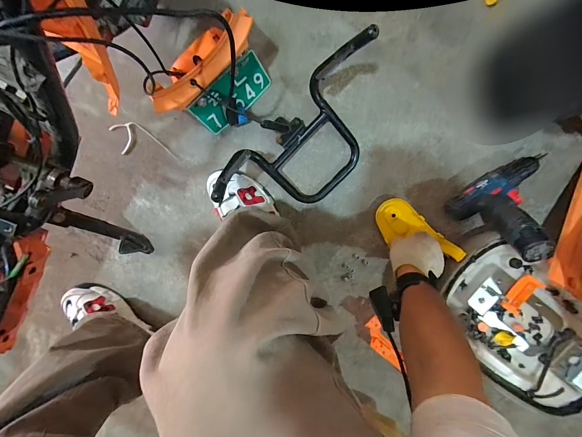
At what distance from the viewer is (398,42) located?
1.965ft

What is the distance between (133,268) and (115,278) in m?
0.047

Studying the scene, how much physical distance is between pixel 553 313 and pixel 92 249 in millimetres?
970

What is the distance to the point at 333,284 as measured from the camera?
0.656 metres

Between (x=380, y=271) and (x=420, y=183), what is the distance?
0.673 ft

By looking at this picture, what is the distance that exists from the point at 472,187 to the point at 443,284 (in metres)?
0.200

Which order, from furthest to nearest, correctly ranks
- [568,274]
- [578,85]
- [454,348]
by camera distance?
1. [568,274]
2. [578,85]
3. [454,348]

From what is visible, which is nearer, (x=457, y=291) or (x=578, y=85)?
(x=578, y=85)

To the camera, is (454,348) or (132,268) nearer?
(454,348)

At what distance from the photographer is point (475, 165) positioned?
62.1 cm

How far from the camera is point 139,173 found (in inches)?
25.13

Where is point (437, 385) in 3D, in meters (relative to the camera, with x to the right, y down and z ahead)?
(0.138, 0.157, 0.280)

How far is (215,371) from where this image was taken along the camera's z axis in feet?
0.544

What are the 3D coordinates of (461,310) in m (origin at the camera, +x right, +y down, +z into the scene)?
(0.334, 0.180, 0.582)

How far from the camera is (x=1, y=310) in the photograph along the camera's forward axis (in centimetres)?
46.4

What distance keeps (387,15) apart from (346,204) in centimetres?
39.0

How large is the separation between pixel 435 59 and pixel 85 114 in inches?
28.87

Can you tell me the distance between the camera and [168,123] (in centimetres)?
62.7

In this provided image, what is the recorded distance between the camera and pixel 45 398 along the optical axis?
0.413 metres

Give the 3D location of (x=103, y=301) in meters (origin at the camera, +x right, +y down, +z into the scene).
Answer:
(-0.402, 0.178, 0.634)

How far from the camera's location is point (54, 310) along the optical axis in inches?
26.51

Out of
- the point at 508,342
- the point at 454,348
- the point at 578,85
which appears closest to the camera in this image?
the point at 454,348

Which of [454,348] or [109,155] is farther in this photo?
[109,155]
